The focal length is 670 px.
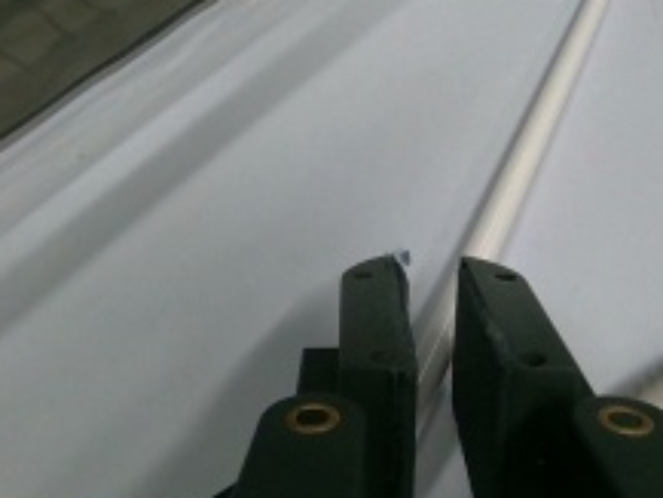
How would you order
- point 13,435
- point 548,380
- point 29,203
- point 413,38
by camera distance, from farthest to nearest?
point 413,38, point 29,203, point 13,435, point 548,380

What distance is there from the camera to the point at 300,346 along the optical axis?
11.7 cm

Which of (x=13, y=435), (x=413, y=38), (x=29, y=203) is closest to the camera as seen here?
(x=13, y=435)

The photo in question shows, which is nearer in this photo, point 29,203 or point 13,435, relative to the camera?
point 13,435

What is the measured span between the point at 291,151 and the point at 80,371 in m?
0.06

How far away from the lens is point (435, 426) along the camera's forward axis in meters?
0.10

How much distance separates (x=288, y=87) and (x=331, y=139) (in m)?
0.02

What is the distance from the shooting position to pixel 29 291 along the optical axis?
0.12m

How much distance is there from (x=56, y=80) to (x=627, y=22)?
128 millimetres

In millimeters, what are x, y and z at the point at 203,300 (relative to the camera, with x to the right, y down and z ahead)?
(-23, 9, 121)

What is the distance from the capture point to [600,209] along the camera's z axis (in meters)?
0.13

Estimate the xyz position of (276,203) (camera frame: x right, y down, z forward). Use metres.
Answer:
(-0.011, -0.009, 0.131)

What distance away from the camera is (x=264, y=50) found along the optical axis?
149mm

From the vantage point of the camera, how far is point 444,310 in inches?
4.33

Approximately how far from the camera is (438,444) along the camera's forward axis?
98 millimetres

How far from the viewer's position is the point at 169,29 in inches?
5.84

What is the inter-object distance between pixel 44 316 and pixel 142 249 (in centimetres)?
2.0

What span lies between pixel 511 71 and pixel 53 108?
0.10 metres

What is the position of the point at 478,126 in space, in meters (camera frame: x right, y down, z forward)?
(0.031, -0.026, 0.141)

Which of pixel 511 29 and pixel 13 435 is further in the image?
pixel 511 29

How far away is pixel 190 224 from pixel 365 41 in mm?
59

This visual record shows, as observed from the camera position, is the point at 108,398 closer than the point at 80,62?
Yes

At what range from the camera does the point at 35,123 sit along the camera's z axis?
0.448 ft
